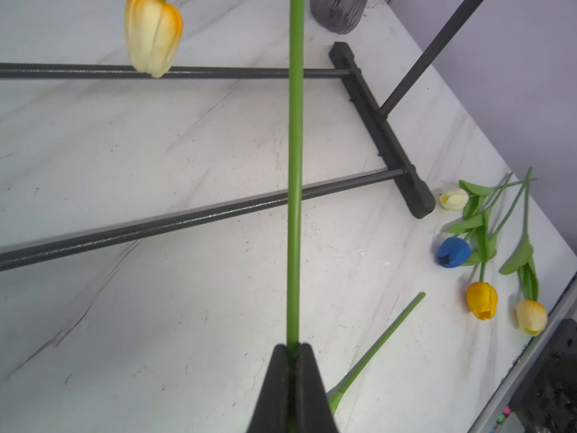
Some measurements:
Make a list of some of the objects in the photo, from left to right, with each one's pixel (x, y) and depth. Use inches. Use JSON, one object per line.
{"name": "yellow tulip", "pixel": [454, 199], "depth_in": 15.4}
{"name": "blue tulip", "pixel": [455, 251], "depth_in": 13.8}
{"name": "yellow tulip", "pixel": [482, 298], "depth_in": 13.0}

